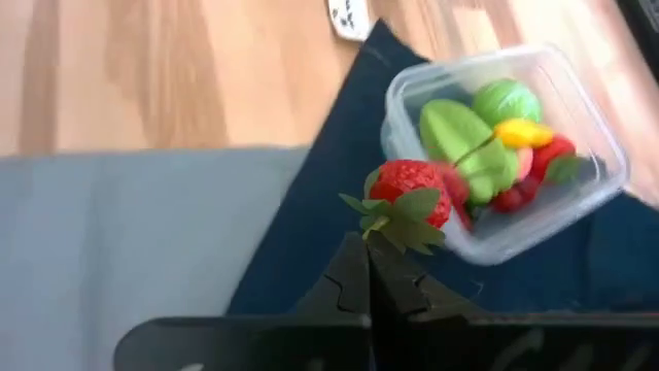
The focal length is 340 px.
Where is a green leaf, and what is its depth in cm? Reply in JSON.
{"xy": [415, 204], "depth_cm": 13.4}
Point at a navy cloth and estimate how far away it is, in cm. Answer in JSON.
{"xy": [589, 271], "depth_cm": 26.0}
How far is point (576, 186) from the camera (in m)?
0.236
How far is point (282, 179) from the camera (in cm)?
20.8
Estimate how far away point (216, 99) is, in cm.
21.4
